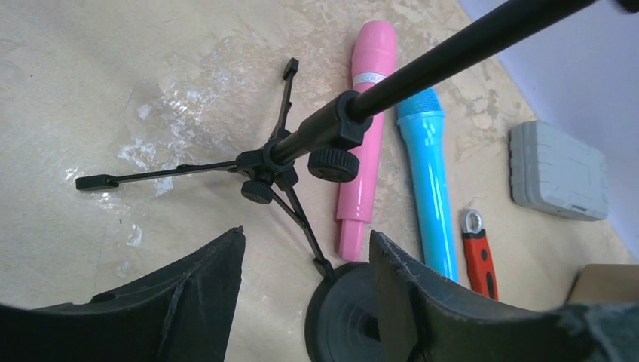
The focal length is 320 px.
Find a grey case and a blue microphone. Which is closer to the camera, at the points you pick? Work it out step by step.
Grey case: at (557, 166), depth ~ 44.3 cm
Blue microphone: at (420, 113), depth ~ 32.8 cm
Depths: 32.8 < 44.3
Closer to the camera: blue microphone
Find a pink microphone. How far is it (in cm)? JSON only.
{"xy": [374, 58], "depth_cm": 30.8}
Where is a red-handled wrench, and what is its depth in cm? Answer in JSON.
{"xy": [475, 241], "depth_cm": 38.2}
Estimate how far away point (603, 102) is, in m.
0.488
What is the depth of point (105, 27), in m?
0.231
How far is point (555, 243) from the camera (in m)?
0.499
